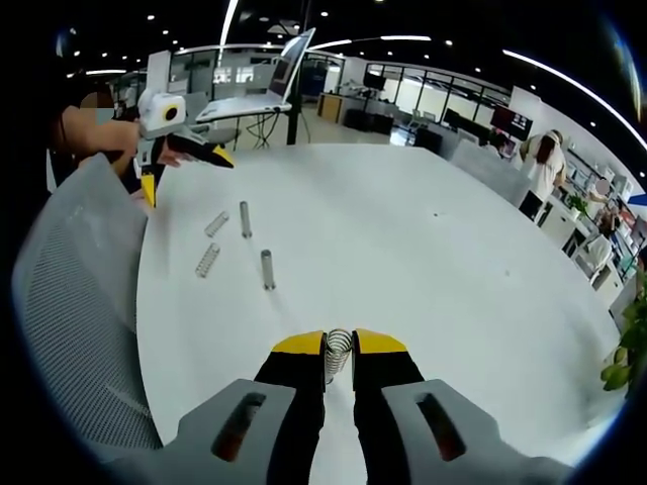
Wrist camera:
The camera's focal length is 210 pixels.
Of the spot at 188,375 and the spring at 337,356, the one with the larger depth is the spot at 188,375.
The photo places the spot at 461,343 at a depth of 22 centimetres.
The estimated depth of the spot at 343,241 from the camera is 34 centimetres.
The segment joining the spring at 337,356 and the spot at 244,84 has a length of 571 centimetres.
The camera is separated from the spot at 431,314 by 25 centimetres.
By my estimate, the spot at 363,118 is 429 centimetres from the camera.
